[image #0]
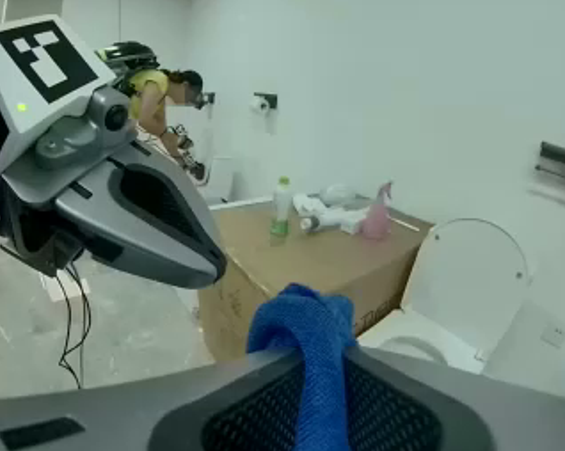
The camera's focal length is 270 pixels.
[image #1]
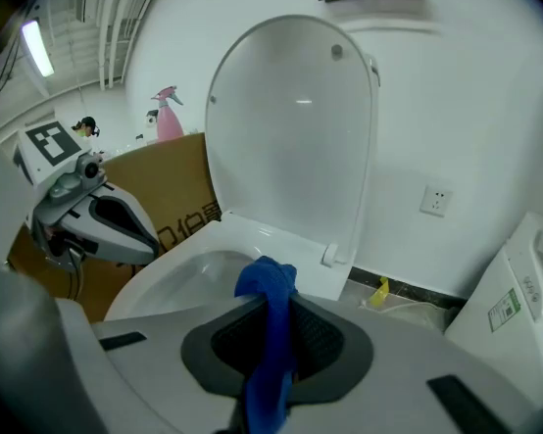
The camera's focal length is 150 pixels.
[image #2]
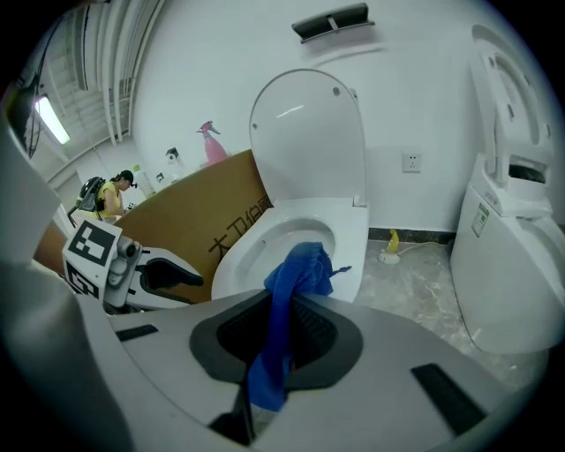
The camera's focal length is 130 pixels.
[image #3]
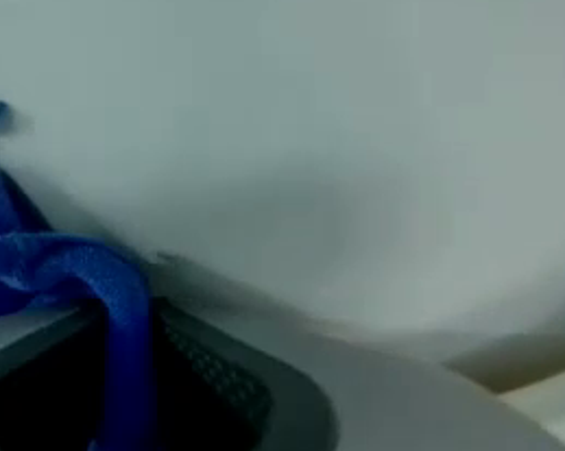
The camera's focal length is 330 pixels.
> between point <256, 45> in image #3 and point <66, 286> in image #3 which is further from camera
point <66, 286> in image #3
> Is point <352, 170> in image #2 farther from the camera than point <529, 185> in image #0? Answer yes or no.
No.
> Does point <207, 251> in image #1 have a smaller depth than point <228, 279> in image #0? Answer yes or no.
Yes.
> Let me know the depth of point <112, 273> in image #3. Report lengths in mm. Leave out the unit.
92
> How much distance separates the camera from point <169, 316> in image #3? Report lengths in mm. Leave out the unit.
94
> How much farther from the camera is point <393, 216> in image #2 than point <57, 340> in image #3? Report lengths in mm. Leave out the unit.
524
